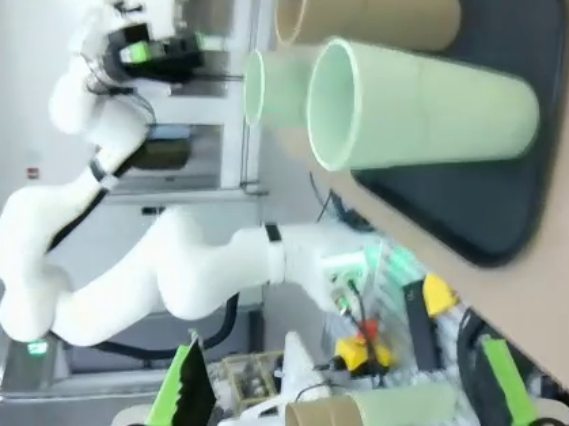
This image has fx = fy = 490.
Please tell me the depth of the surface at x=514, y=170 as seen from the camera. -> I'd say 0.360 m.
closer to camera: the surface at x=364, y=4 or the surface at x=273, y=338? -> The surface at x=364, y=4.
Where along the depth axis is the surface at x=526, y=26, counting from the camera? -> The surface at x=526, y=26 sits about 0.333 m away.
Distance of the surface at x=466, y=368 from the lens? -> Depth: 0.631 m.
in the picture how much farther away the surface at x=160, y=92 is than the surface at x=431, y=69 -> Estimated 3.609 m.
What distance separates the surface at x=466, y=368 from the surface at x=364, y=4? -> Best guess: 0.502 m.
